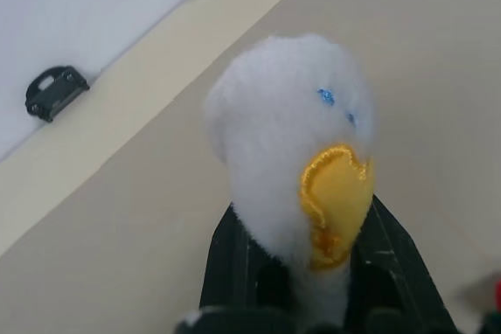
Give me the width of the small white plush charm at <288, 108>, please.
Answer: 2.8 centimeters
Before I go further, how long is the small white plush charm at <288, 108>?
Answer: 5.2 centimeters
How much distance separates the camera from the small white plush charm at <288, 108>?
Answer: 6.3 centimeters
